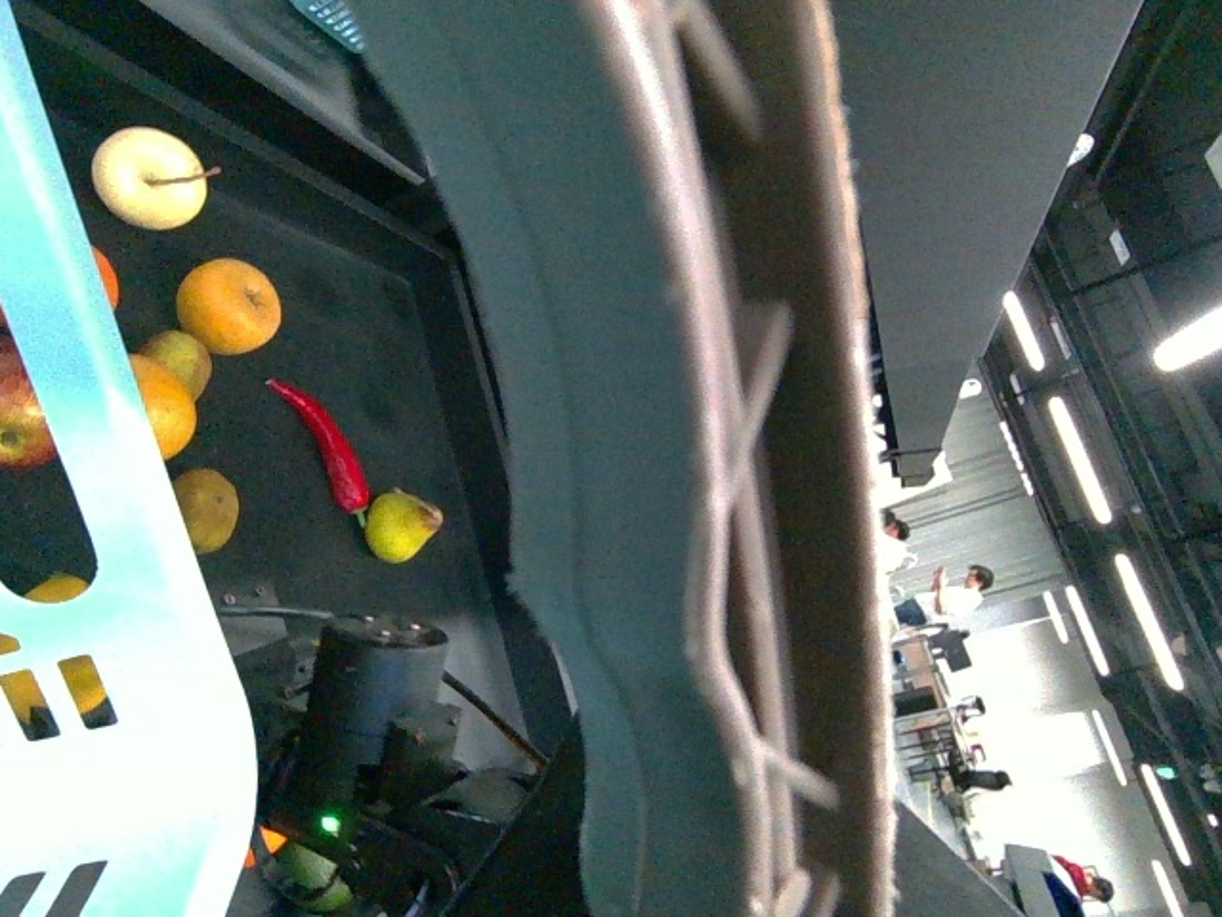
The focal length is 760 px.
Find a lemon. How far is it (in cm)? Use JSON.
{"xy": [401, 524], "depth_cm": 73.6}
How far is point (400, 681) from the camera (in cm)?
36.7
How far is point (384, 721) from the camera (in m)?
0.36
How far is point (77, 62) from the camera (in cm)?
54.9
